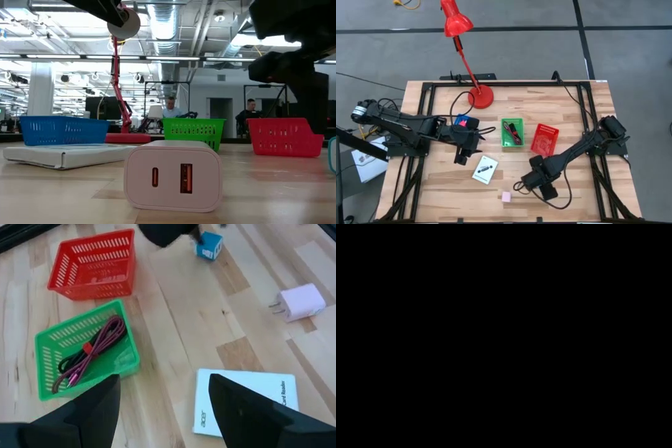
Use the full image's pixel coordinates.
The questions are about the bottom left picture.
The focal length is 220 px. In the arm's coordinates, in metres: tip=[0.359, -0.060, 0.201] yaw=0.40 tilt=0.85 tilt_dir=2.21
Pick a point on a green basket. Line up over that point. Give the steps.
Green basket: pixel (51, 344)
Spot straight below the gripper: (194, 428)
Gap right in the picture ≈ -0.221 m
Gap up in the picture ≈ 0.132 m
Picture right, in the arm's axes = (cos(yaw), sin(yaw)) = (cos(0.40), sin(0.40)) = (0.921, 0.389)
Picture up, in the arm's axes = (-sin(yaw), cos(yaw)) = (-0.389, 0.921)
Move = gap right × picture right + gap up × picture up = -0.221 × (0.921, 0.389) + 0.132 × (-0.389, 0.921) = (-0.255, 0.036) m
New position = tip + move = (0.359, -0.060) + (-0.255, 0.036) = (0.104, -0.024) m
Distance to move = √((-0.255)² + 0.036²) = 0.258 m
Already lined up (within 0.02 m)? 0.258 ≥ 0.02, so no
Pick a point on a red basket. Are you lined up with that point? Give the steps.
Red basket: pixel (69, 265)
Spot straight below the gripper: (194, 428)
Gap right in the picture ≈ -0.215 m
Gap up in the picture ≈ 0.306 m
Picture right, in the arm's axes = (cos(yaw), sin(yaw)) = (cos(0.40), sin(0.40)) = (0.921, 0.389)
Picture up, in the arm's axes = (-sin(yaw), cos(yaw)) = (-0.389, 0.921)
Move = gap right × picture right + gap up × picture up = -0.215 × (0.921, 0.389) + 0.306 × (-0.389, 0.921) = (-0.317, 0.198) m
New position = tip + move = (0.359, -0.060) + (-0.317, 0.198) = (0.042, 0.138) m
Distance to move = √((-0.317)² + 0.198²) = 0.374 m
Lined up (within 0.02 m)? 0.374 ≥ 0.02, so no
